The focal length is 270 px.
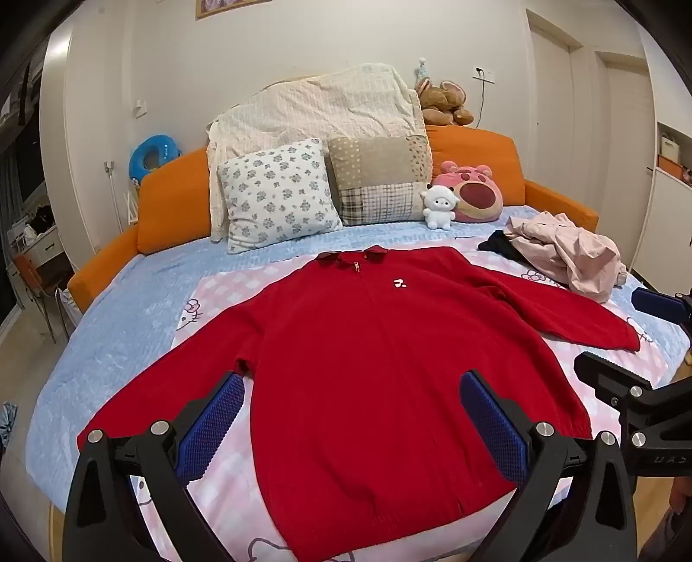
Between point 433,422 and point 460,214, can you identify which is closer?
point 433,422

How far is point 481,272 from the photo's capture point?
0.561m

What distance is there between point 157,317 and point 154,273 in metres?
0.329

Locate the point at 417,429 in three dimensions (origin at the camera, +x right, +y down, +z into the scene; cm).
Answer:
(9.5, 18.2, 32.7)

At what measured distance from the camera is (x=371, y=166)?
88.5cm

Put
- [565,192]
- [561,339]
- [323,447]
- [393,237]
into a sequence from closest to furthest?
[323,447] < [561,339] < [393,237] < [565,192]

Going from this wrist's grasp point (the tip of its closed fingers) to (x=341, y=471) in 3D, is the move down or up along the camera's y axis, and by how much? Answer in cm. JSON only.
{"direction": "down", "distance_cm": 18.9}

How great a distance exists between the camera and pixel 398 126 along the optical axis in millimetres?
996

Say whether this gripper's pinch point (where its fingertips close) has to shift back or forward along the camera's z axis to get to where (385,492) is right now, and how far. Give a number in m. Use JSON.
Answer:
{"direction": "forward", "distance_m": 0.128}

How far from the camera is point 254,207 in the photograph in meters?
0.843

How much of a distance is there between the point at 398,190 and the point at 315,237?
1.165 ft

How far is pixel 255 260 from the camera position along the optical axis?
0.832 metres

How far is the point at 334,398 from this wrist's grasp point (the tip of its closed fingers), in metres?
0.280

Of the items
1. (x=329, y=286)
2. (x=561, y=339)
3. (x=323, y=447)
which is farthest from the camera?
(x=329, y=286)

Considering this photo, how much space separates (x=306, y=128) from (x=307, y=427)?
1.078 m

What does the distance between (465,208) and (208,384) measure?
1047mm

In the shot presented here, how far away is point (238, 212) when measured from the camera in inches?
33.71

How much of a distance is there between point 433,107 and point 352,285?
1069 mm

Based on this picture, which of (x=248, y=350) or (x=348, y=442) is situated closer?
(x=348, y=442)

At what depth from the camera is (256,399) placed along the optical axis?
389 millimetres

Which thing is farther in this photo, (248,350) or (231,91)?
(231,91)

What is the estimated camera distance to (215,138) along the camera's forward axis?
92.1 cm

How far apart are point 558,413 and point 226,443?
1.763ft

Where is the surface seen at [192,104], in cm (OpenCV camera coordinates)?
(-84.1, -104.4, 95.7)

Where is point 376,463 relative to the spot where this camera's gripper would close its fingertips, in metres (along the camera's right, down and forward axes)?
(0.037, 0.179, 0.163)

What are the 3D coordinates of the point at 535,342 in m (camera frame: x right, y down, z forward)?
(0.340, 0.081, 0.390)

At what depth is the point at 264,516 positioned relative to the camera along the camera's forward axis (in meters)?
0.251
